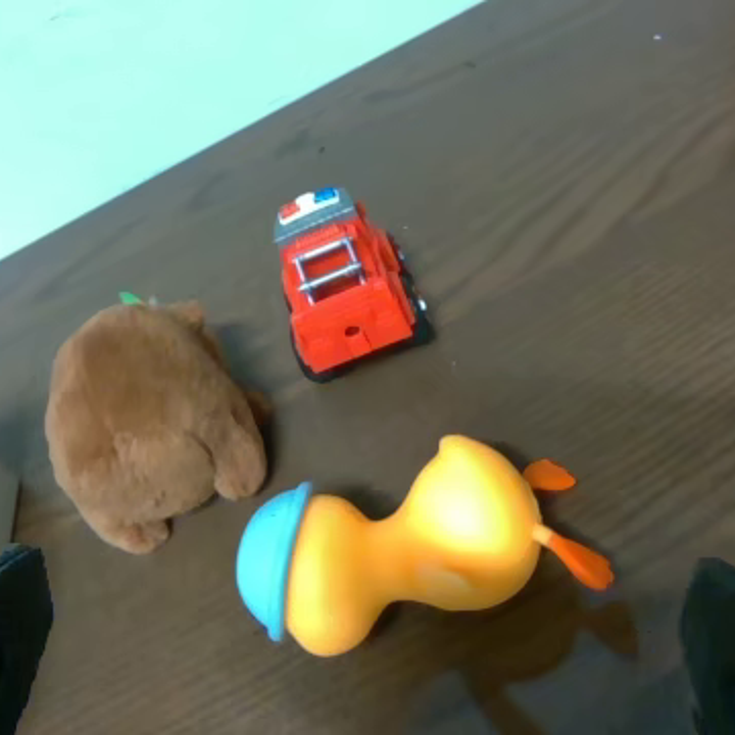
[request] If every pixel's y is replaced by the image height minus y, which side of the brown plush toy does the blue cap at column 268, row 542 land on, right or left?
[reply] Right
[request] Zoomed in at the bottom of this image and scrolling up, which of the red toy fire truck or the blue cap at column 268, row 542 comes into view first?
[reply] The blue cap
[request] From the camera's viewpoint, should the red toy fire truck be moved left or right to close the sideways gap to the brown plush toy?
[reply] Left
